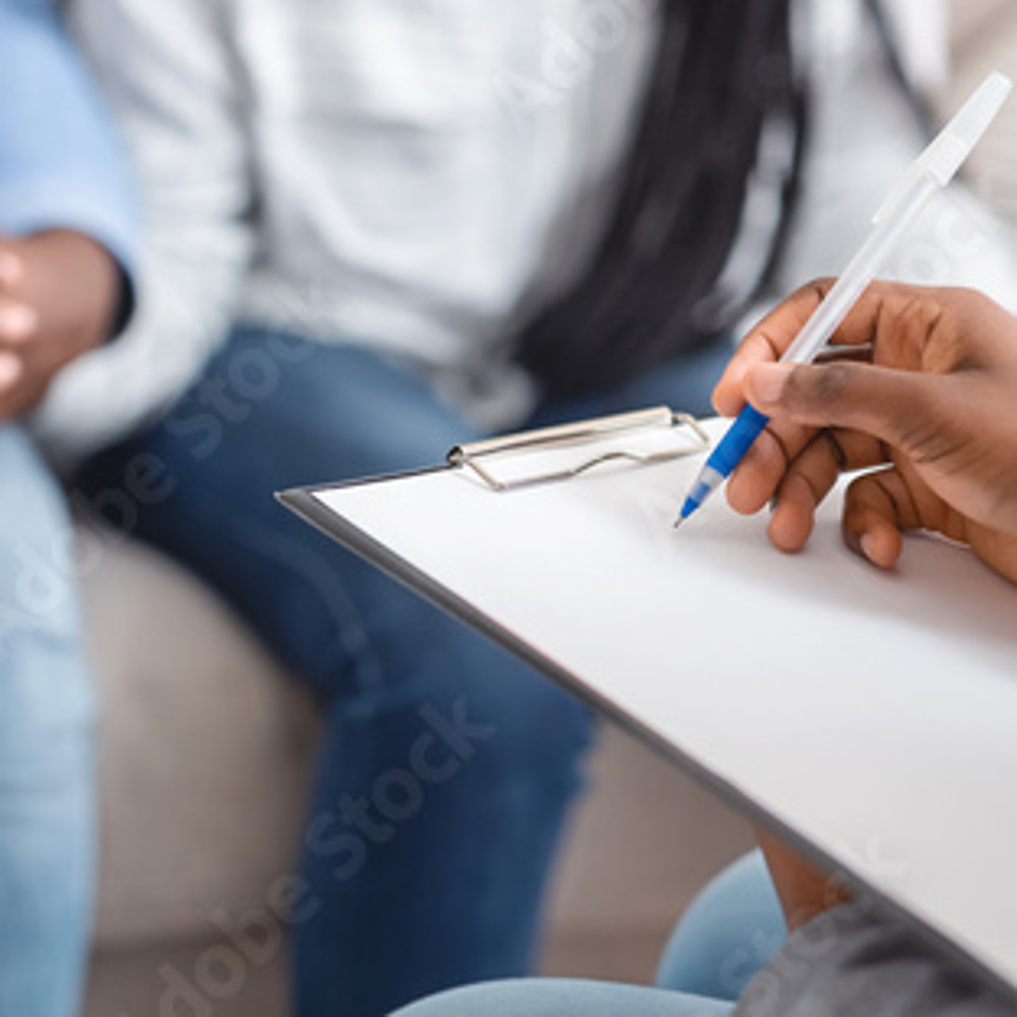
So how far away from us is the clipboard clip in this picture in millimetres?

1110 millimetres

